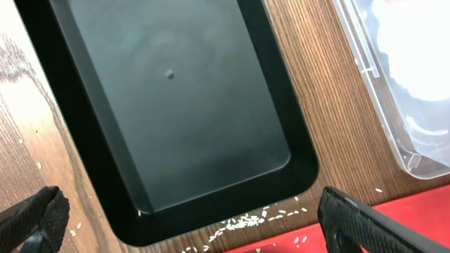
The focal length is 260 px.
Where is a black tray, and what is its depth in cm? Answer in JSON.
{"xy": [157, 50], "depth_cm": 25.2}
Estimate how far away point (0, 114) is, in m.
0.267
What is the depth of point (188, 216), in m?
0.250
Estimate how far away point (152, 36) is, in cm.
25.1
